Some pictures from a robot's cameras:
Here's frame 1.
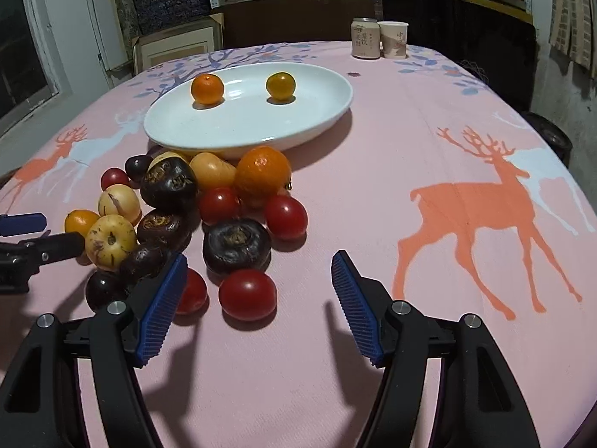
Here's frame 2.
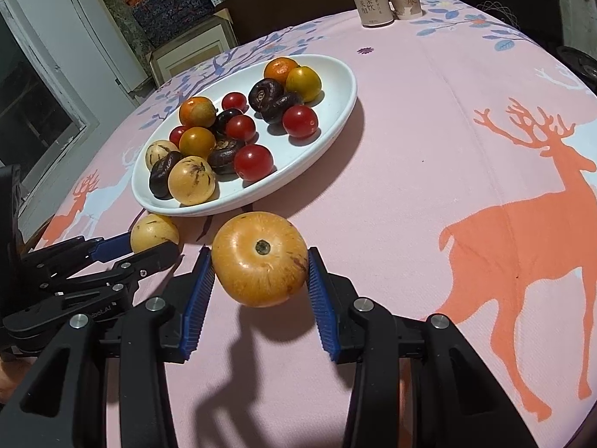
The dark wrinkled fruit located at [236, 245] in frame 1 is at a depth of 16 centimetres.
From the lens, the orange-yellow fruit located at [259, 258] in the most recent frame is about 11 centimetres away.
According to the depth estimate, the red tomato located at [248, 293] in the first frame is 13 centimetres from the camera.
